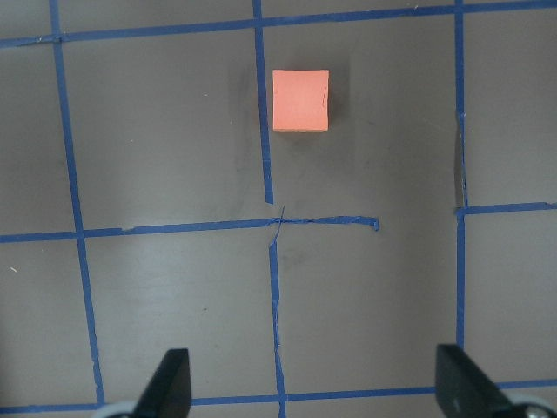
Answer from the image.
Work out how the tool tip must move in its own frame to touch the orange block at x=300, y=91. 0.7cm to the right, 15.5cm up, 28.6cm forward
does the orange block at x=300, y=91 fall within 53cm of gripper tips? yep
